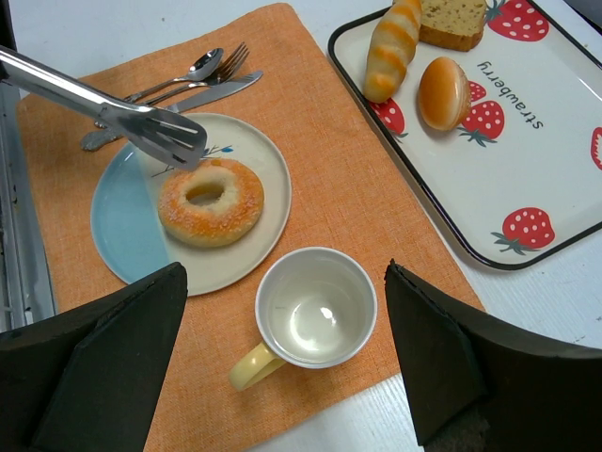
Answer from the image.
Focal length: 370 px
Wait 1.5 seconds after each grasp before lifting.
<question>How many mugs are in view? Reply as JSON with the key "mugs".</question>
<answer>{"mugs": 1}</answer>
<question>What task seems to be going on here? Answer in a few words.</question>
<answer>Serving bread with tongs</answer>
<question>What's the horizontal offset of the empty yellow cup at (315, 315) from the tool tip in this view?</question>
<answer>Right 1.9 cm.</answer>
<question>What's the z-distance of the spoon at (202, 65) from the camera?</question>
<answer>44.1 cm.</answer>
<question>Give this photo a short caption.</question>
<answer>Robot gripper over a breakfast table setting</answer>
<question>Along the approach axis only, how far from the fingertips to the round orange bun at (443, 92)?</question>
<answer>27.1 cm.</answer>
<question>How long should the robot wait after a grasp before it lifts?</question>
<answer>It should wait 1.5 seconds.</answer>
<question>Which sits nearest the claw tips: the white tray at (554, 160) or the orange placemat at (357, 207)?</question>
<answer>The orange placemat.</answer>
